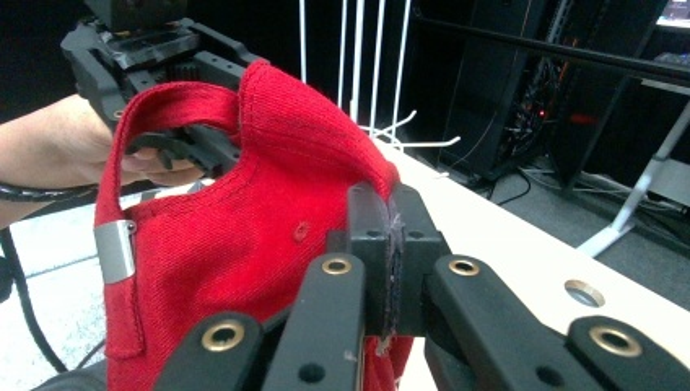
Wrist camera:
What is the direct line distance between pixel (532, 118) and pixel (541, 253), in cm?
163.5 cm
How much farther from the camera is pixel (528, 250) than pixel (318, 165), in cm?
43.4 cm
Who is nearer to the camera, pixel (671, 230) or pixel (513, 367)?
pixel (513, 367)
